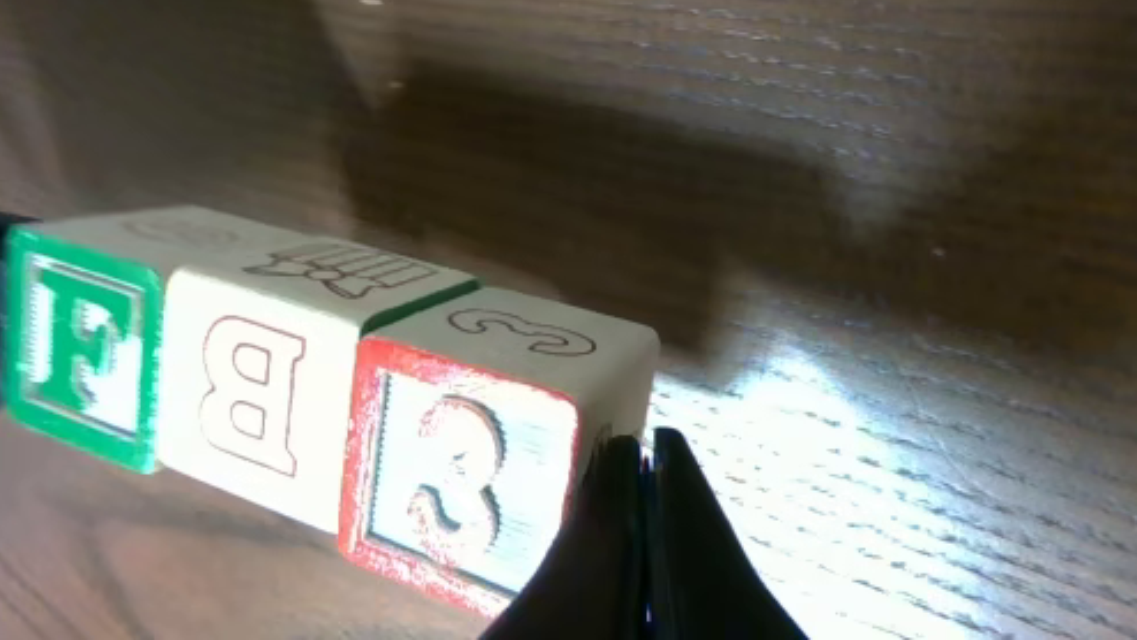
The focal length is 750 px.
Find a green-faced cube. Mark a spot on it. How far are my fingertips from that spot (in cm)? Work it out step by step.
Where the fingertips would meet: pixel (624, 496), depth ≈ 9.5 cm
Green-faced cube: pixel (93, 263), depth ≈ 10.6 cm
Ahead = object depth - fingertip depth = 10.6 - 9.5 = 1.1 cm
Right of the fingertips ≈ -7.6 cm
Down from the fingertips ≈ -2.9 cm
Straight-line distance = sqrt(ahead^2 + right^2 + down^2) = sqrt(1.1^2 + (-7.6)^2 + (-2.9)^2) = 8.2 cm
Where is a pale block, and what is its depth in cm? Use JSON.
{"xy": [507, 376], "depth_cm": 8.6}
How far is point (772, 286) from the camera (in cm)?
12.3
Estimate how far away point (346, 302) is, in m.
0.097
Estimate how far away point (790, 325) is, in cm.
12.2
